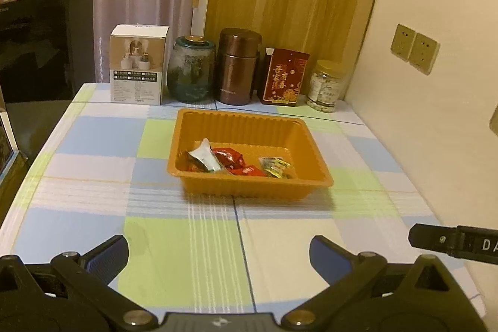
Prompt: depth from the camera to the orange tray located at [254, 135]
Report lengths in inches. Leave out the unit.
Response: 23.4

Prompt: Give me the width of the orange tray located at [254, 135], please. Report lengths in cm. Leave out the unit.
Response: 27.3

